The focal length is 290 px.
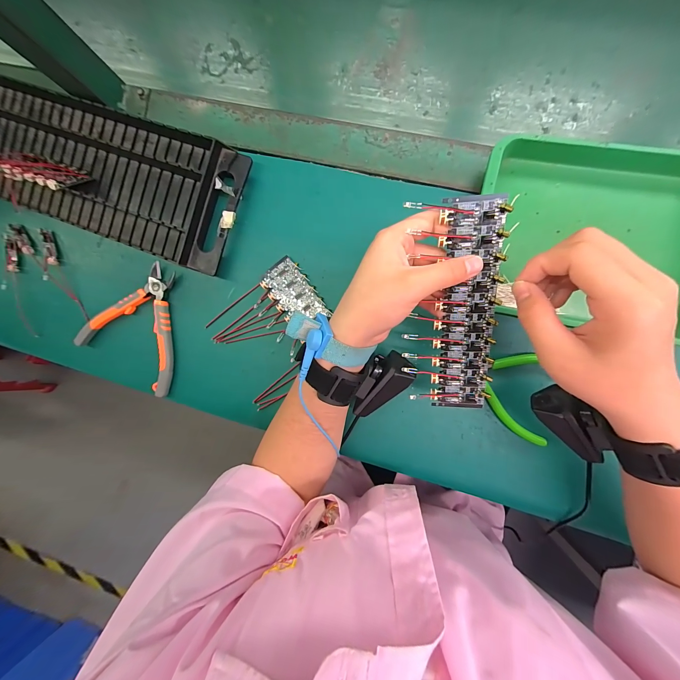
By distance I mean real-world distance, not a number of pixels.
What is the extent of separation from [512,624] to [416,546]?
63 mm

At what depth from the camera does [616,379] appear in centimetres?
15.9

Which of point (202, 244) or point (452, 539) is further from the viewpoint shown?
point (202, 244)

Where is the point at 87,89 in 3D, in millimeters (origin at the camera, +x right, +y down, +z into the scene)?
(-265, -263, 302)

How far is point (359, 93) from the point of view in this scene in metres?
0.316

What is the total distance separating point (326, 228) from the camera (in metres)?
0.326

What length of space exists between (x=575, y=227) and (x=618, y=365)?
0.630ft

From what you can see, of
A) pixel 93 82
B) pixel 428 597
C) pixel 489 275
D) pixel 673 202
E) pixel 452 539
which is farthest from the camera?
pixel 93 82

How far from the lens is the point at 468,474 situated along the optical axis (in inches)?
12.24

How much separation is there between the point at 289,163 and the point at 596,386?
335mm

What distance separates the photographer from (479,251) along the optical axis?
0.673 ft

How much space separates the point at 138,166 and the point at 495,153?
387 millimetres

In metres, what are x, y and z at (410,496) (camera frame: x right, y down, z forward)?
(0.062, 0.137, 0.251)

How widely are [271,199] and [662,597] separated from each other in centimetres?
46.7

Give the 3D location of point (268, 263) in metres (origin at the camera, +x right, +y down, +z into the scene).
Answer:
(-0.081, -0.087, 0.326)

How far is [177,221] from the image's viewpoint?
13.09 inches

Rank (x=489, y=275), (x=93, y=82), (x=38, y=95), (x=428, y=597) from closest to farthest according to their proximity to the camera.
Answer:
1. (x=428, y=597)
2. (x=489, y=275)
3. (x=93, y=82)
4. (x=38, y=95)

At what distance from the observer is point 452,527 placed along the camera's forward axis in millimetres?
261

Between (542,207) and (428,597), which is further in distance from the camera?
(542,207)

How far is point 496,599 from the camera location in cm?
18.8

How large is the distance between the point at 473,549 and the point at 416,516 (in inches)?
2.23

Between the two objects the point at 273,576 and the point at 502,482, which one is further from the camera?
the point at 502,482

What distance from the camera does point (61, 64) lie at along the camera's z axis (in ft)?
0.886
